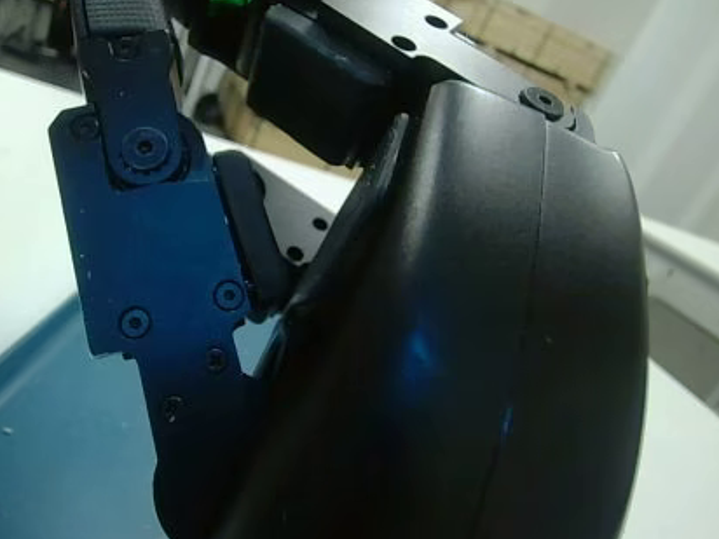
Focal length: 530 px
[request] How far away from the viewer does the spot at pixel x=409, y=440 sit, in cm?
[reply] around 5.7 centimetres
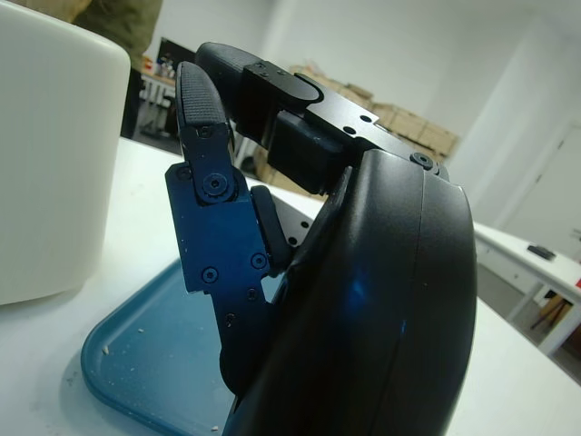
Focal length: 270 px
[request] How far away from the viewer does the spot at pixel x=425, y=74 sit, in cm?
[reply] around 331.8 centimetres
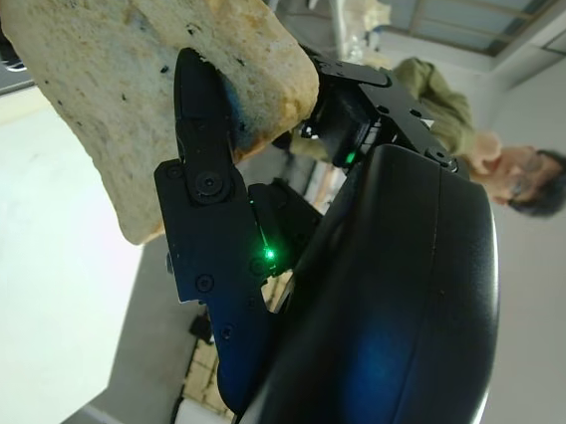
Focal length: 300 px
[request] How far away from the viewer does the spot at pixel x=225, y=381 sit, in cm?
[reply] around 6.9 centimetres
